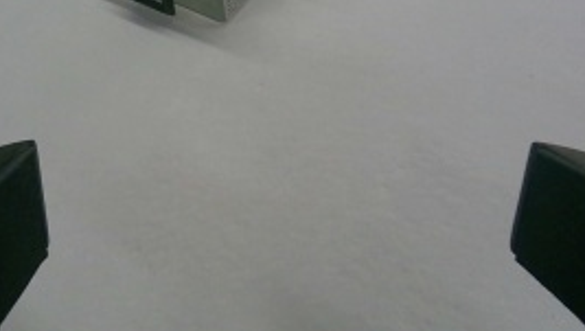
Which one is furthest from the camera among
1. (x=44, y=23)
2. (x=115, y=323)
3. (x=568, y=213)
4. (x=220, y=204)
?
(x=44, y=23)

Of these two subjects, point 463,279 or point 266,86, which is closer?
point 463,279

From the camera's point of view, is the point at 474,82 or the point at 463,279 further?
the point at 474,82

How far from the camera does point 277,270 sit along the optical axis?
6.67 inches

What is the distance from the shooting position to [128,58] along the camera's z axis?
0.215m

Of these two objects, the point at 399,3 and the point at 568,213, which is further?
the point at 399,3

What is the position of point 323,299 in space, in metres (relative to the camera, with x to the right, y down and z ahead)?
(0.010, 0.045, 0.165)

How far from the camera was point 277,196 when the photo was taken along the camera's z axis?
183mm

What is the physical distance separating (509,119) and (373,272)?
8.5 cm

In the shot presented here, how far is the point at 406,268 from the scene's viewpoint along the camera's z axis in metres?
0.171

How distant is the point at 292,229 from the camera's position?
0.177 metres

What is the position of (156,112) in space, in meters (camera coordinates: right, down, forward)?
(-0.059, -0.023, 0.200)

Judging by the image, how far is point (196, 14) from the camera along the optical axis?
22.7 centimetres

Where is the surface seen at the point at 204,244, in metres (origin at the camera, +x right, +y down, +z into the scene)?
(-0.032, 0.029, 0.173)

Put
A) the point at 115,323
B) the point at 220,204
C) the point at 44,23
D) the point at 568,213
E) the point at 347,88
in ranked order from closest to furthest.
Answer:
the point at 568,213 → the point at 115,323 → the point at 220,204 → the point at 347,88 → the point at 44,23

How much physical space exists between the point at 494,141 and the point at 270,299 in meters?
0.105

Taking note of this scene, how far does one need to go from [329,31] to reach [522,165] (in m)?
0.097

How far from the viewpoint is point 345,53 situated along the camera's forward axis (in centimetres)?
21.5

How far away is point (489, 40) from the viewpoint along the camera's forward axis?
21.9cm

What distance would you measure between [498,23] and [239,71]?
119 millimetres

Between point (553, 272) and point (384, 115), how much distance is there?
0.116 metres

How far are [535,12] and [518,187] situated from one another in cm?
9.2

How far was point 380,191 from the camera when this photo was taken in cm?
18.4
